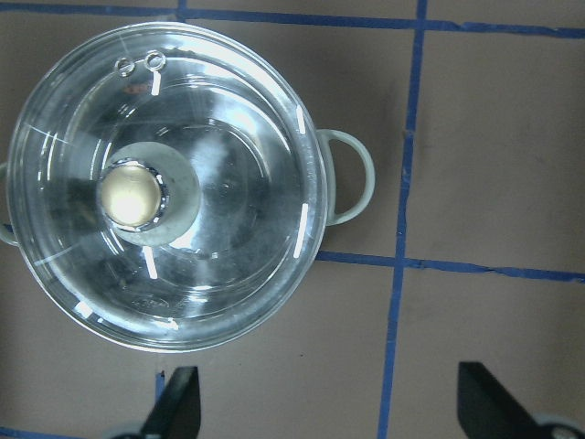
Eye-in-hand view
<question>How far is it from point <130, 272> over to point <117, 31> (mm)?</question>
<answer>Roughly 196 mm</answer>
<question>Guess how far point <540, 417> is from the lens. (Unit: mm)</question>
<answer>Roughly 435 mm</answer>
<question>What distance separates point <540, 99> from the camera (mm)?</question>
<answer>Roughly 413 mm</answer>
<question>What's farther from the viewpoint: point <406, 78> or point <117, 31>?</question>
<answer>Point <406, 78></answer>
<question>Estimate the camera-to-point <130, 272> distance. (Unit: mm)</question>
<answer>Roughly 373 mm</answer>
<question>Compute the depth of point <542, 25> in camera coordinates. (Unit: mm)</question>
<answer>Roughly 408 mm</answer>
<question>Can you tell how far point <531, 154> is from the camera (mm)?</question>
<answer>Roughly 418 mm</answer>
